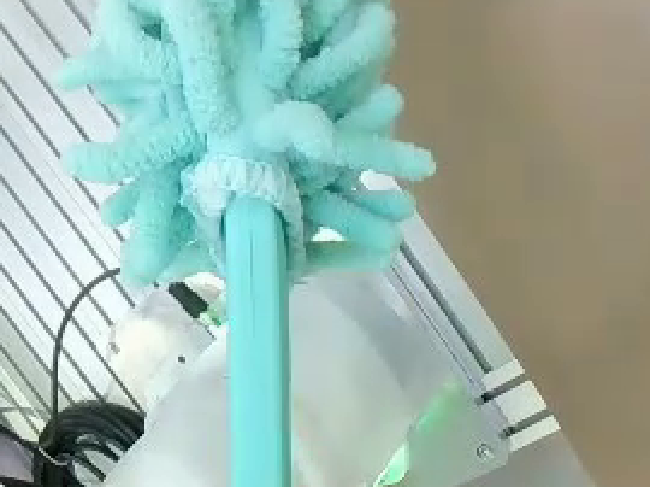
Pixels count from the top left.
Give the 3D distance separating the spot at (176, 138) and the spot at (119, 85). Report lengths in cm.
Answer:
1.7 cm
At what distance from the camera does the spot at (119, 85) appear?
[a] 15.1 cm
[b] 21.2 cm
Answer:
[a] 15.1 cm
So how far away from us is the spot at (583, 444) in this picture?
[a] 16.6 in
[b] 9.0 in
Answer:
[a] 16.6 in
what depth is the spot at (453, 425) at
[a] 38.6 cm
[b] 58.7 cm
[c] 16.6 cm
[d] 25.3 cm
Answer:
[b] 58.7 cm
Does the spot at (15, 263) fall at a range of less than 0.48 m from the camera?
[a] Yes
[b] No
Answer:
[b] No
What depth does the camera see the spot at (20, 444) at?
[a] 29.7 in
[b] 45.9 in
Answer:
[a] 29.7 in
